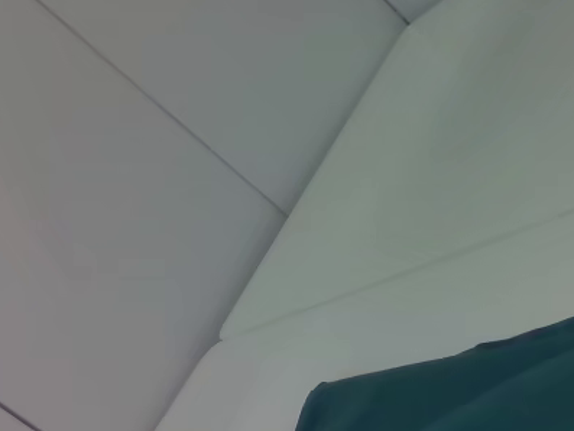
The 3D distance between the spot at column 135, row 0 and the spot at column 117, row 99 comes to 12.8 cm.
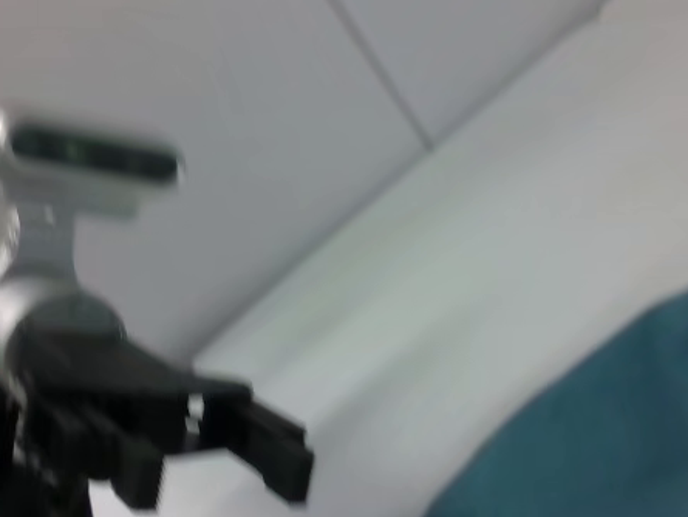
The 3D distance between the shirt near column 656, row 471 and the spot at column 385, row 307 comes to 32.6 cm.
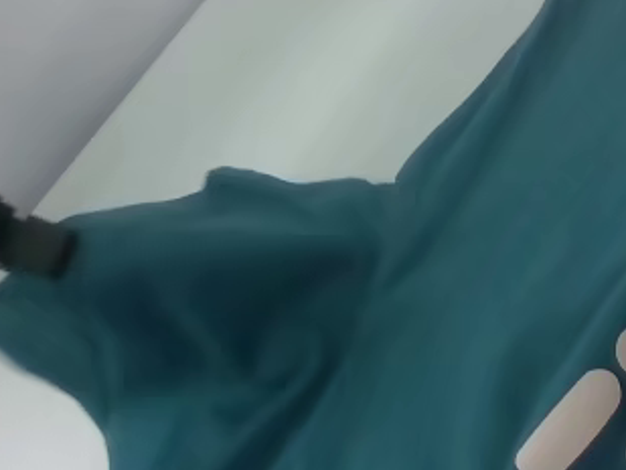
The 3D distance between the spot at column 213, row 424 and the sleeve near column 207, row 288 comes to 4.8 cm.
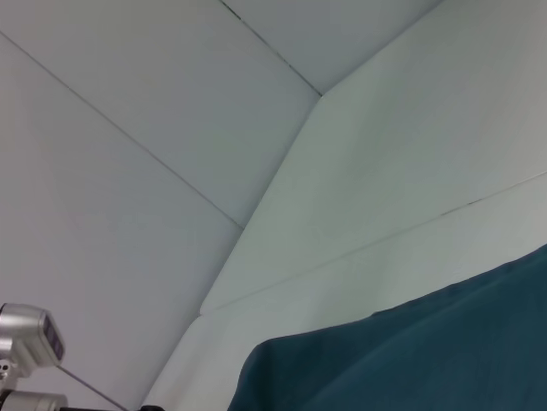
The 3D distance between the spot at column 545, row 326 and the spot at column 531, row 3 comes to 51.5 cm.
